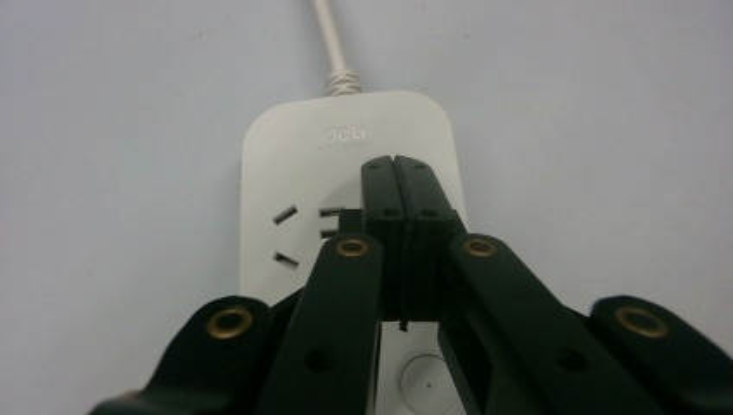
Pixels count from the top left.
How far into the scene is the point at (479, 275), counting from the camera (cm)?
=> About 6.8cm.
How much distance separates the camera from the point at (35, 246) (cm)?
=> Somewhere near 15.3cm.
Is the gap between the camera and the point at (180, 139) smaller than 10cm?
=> No.
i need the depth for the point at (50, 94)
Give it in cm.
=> Looks like 17.6cm.
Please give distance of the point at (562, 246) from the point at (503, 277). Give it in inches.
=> I get 3.3in.
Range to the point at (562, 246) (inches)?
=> Roughly 5.4in from the viewpoint.
